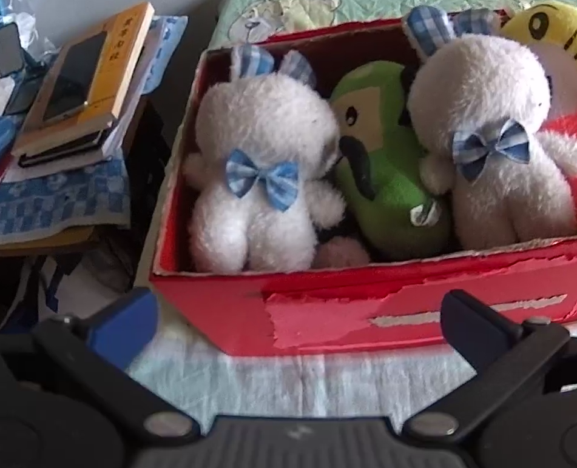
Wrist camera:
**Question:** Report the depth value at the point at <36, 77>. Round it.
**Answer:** 64 cm

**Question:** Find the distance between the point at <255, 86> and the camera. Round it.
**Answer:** 22 cm

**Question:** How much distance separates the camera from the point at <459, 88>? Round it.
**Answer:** 19 cm

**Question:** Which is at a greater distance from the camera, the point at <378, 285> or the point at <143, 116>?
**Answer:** The point at <143, 116>

